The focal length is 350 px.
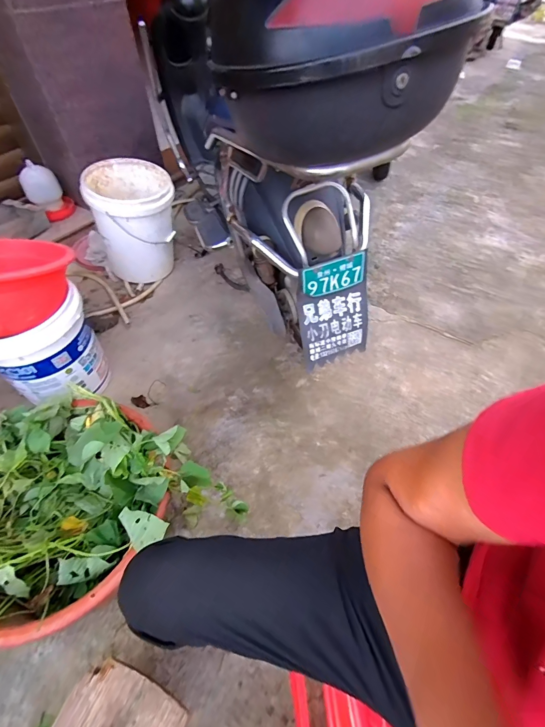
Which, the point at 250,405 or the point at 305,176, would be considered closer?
the point at 305,176

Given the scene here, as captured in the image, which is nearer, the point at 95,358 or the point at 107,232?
the point at 95,358

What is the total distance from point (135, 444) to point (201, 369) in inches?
21.83

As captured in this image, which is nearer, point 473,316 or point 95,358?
point 95,358

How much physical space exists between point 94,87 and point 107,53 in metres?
0.136

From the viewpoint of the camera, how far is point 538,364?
135.9 centimetres

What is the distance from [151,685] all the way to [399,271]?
1.665m

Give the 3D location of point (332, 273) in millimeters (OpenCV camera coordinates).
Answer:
(145, -216, 838)

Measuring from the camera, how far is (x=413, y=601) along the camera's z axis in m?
0.223

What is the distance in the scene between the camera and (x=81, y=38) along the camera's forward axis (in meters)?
1.281

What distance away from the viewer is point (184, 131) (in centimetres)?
148.5

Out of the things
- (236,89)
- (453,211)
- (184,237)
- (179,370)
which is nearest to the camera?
(236,89)

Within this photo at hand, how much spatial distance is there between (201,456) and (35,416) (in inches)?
17.79

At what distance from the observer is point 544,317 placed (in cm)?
153.5

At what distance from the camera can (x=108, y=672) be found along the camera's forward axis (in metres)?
0.512

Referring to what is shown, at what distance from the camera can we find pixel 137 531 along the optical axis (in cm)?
67.4

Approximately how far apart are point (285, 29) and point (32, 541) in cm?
101.7

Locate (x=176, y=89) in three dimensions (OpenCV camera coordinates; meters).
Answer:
(-0.371, -1.065, 1.347)

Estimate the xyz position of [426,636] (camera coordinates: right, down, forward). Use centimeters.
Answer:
(9.0, 15.8, 20.1)

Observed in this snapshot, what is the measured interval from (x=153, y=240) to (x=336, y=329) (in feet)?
2.839

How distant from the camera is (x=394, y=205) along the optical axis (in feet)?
6.750

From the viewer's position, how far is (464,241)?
1.878 m

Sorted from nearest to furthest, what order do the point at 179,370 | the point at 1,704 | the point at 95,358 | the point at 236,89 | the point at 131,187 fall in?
the point at 236,89, the point at 1,704, the point at 95,358, the point at 179,370, the point at 131,187
